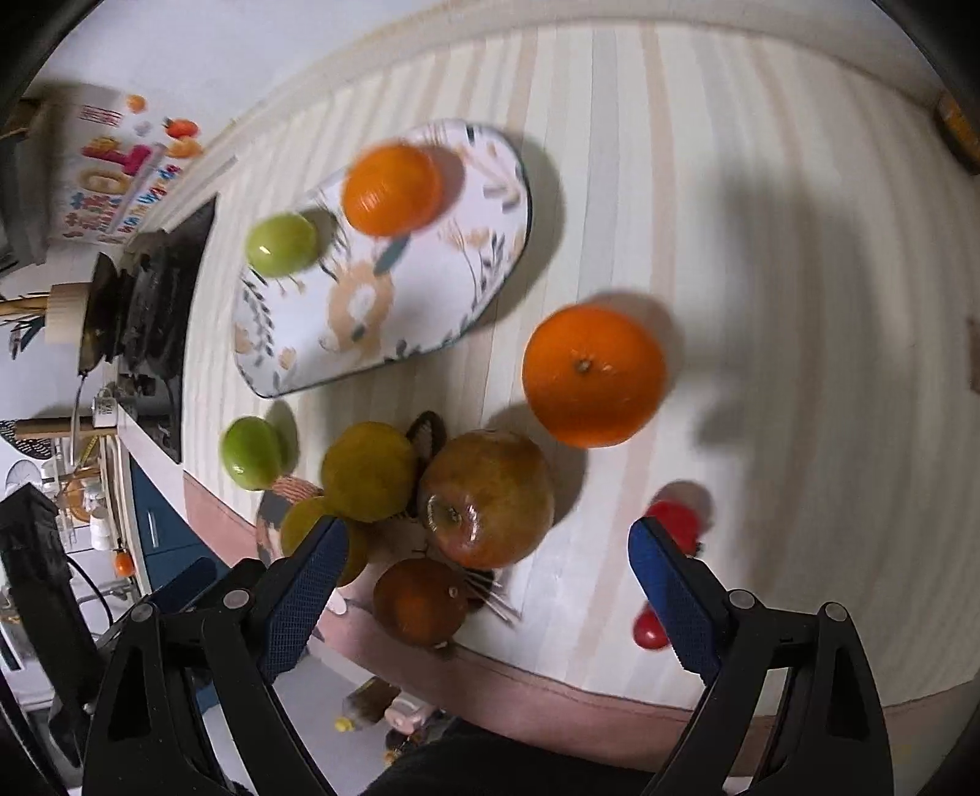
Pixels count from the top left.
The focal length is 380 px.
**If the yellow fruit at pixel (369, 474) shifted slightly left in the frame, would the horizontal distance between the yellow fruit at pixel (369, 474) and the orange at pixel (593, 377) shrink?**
no

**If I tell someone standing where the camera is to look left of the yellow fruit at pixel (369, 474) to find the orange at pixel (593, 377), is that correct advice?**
no

